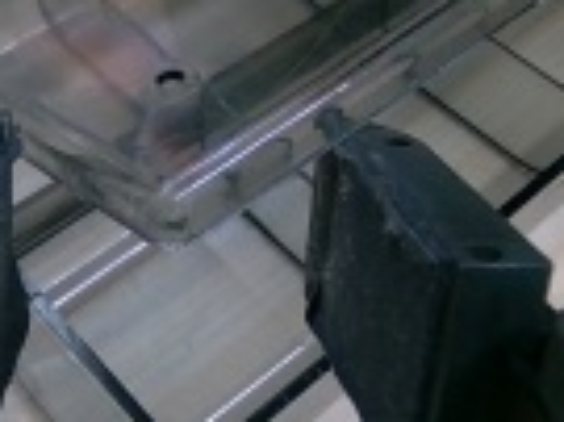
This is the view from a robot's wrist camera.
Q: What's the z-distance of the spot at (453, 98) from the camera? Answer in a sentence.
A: Measured from the camera, the spot at (453, 98) is 226 mm away.
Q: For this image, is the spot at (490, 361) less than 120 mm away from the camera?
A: Yes.
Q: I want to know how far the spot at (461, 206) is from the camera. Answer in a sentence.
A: Seen from the camera, the spot at (461, 206) lies at a depth of 91 mm.
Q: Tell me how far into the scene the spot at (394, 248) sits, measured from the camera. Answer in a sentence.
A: The estimated depth of the spot at (394, 248) from the camera is 90 mm.
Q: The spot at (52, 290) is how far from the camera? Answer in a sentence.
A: The estimated depth of the spot at (52, 290) from the camera is 181 mm.
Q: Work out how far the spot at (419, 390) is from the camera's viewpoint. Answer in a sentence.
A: By my estimate, the spot at (419, 390) is 85 mm from the camera.
